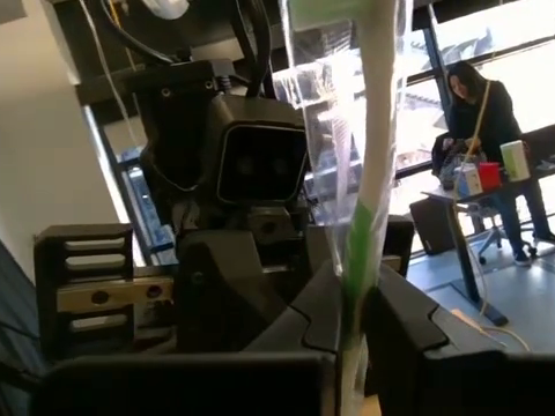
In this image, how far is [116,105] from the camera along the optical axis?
142.46 inches

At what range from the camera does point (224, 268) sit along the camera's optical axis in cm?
15.9

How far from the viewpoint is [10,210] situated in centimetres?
316.8

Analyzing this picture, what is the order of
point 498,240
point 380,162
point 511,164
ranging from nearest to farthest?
point 380,162, point 511,164, point 498,240

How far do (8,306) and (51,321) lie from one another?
3157mm

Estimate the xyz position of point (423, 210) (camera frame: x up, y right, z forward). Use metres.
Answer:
(-0.026, 1.306, 3.202)

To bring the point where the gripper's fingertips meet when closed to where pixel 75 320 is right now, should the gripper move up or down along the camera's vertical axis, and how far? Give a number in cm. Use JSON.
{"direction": "down", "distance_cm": 3.2}

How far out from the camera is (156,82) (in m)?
0.23

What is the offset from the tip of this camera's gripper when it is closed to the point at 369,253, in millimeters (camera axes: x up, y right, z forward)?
(8, -2, -22)

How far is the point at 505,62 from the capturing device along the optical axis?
330.0 centimetres

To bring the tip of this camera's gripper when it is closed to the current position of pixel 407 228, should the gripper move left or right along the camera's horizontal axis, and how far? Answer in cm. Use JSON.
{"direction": "right", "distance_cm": 5.5}

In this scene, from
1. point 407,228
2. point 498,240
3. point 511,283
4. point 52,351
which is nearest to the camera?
point 52,351

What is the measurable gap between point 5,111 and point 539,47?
4667 mm

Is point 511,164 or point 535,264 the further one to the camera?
point 535,264

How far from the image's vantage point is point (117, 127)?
3.64 metres

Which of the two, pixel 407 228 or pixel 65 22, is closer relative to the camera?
pixel 407 228

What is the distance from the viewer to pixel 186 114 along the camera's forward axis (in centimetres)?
23.8

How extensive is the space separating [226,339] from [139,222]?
12.488 ft

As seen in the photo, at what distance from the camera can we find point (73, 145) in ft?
10.90

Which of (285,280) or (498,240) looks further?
(498,240)

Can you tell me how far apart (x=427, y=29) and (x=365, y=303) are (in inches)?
151.61

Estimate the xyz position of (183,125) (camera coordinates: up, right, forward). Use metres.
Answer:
(0.051, -0.057, 0.239)

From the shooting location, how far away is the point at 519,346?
1.82 metres

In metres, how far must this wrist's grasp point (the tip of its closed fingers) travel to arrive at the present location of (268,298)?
0.05

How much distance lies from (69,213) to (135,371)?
3688mm

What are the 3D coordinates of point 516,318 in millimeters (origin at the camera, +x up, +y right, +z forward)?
(-662, 1424, 2068)

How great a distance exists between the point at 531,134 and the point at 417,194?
1368 millimetres
